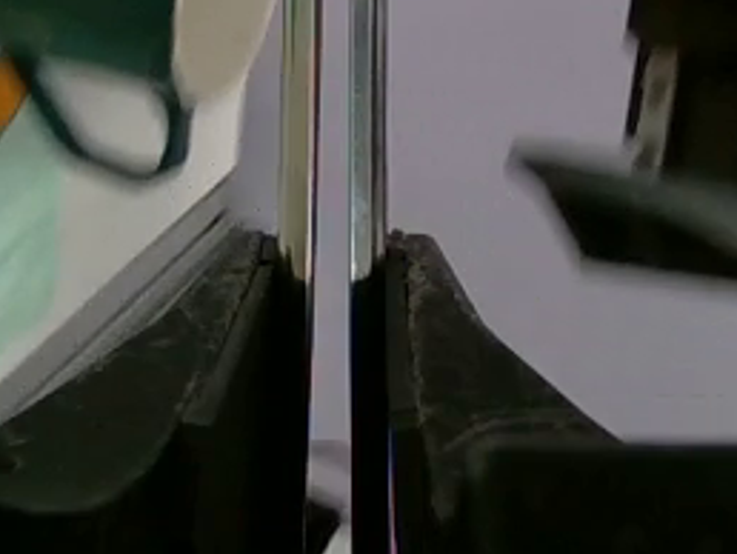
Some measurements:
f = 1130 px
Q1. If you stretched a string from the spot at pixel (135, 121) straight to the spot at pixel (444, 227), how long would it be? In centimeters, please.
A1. approximately 29 cm

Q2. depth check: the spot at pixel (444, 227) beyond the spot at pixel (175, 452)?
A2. yes

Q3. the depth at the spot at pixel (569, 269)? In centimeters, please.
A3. approximately 79 cm

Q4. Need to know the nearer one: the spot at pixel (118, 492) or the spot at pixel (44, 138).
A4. the spot at pixel (118, 492)

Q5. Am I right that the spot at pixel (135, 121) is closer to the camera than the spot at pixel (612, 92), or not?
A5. yes

